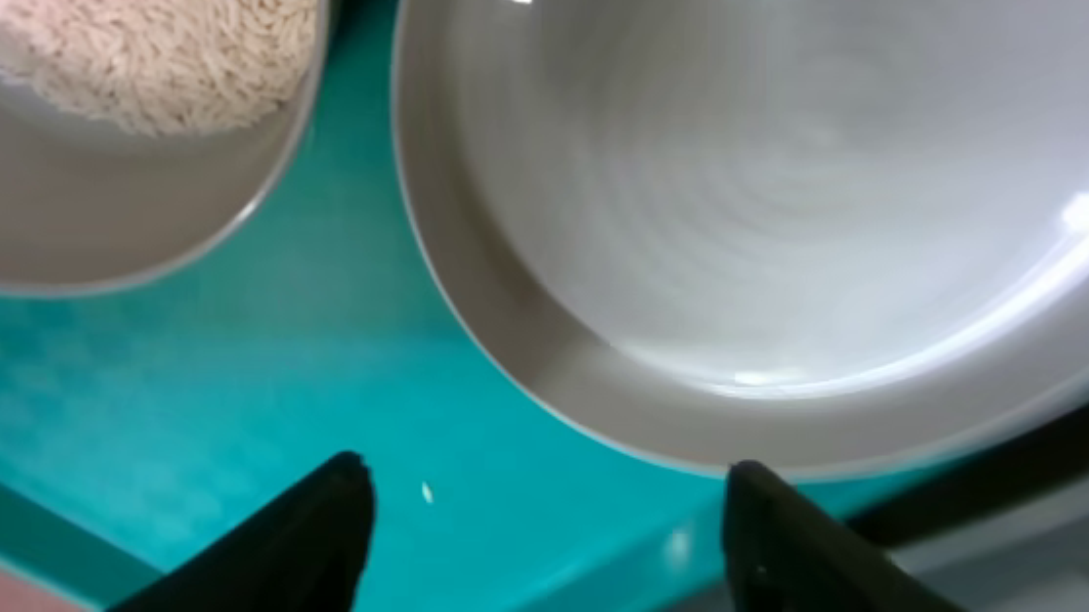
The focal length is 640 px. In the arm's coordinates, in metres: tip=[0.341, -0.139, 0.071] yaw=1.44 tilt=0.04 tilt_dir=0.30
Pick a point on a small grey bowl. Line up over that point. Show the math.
Small grey bowl: at (63, 212)
Where the gripper would land: (542, 260)
Offset right in the picture ≈ -0.097 m
Offset up in the picture ≈ 0.023 m
Picture right, in the arm's axes = (cos(yaw), sin(yaw)) = (cos(1.44), sin(1.44)) = (0.130, 0.991)
Picture up, in the arm's axes = (-sin(yaw), cos(yaw)) = (-0.991, 0.130)
Move = offset right * picture right + offset up * picture up = -0.097 * (0.130, 0.991) + 0.023 * (-0.991, 0.130) = (-0.035, -0.093) m
Goal = tip + move = (0.341, -0.139) + (-0.035, -0.093) = (0.306, -0.232) m
Length of the move = sqrt((-0.035)^2 + (-0.093)^2) = 0.099 m
Lined up before moving (within 0.02 m)? 0.099 >= 0.02, so no
